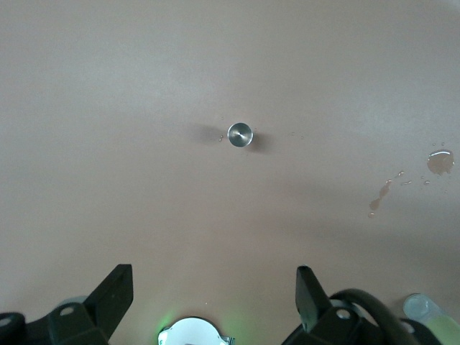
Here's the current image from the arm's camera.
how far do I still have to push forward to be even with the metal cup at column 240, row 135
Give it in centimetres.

Something like 39.7 cm.

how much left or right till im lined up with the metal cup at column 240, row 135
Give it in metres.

It comes to 0.026 m right.

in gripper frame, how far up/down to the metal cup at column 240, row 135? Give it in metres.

Move the gripper 0.107 m up.

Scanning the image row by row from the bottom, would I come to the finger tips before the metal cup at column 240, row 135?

Yes.

